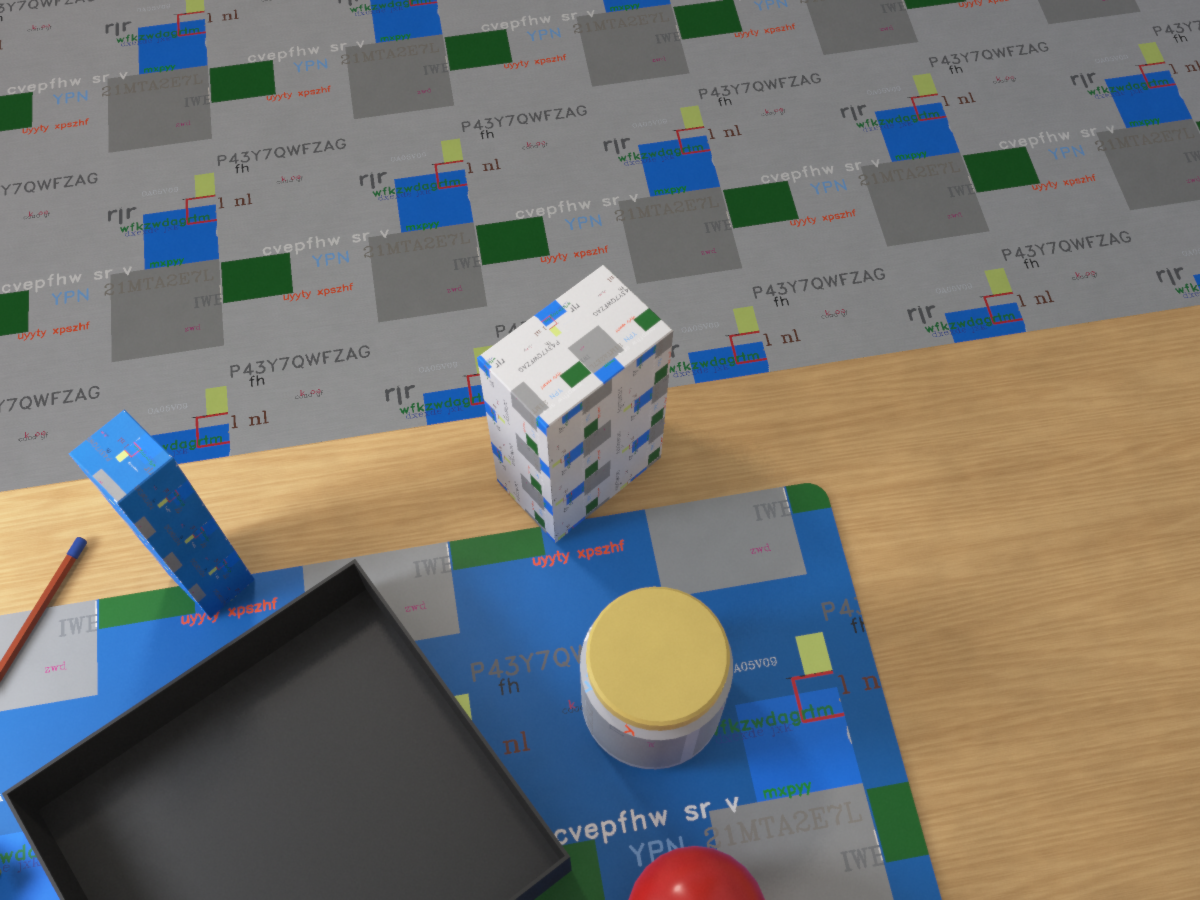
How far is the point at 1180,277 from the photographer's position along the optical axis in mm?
1909

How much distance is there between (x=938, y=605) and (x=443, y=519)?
13.12 inches

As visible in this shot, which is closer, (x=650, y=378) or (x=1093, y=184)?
(x=650, y=378)

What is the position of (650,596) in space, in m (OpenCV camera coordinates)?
(0.029, 0.084, 0.750)

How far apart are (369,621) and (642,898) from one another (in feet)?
0.834

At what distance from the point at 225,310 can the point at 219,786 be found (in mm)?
1199

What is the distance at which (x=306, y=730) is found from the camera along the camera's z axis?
31.98 inches

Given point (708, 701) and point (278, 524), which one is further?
point (278, 524)

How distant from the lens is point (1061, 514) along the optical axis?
34.79 inches

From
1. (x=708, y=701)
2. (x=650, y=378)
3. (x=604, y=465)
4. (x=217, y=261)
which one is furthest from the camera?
(x=217, y=261)

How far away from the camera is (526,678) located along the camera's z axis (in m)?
0.830

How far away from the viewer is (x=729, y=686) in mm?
746

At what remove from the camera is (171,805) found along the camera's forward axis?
0.792 m

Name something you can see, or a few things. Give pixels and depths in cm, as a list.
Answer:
- bin (292, 777): 79.9 cm

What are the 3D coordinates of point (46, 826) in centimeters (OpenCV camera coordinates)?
(-33.3, 22.6, 78.4)

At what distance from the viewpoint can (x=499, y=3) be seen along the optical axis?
2.146 m

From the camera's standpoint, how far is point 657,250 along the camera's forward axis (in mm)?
1929

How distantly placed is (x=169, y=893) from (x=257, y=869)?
0.171ft
